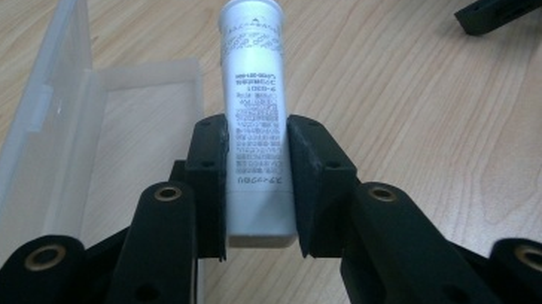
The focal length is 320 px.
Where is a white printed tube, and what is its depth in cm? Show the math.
Position in the image: (253, 114)
Opposite edges: (228, 121), (286, 120)
Size in pixels = √((286 - 228)² + (121 - 120)²) = 58 px
True size ≈ 1.8 cm
Distance from the camera = focal length · true size / size in pixels = 320 · 1.8 / 58 = 9.9 cm
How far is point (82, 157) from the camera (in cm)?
19.2
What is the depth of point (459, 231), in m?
0.153
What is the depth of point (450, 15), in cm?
22.9
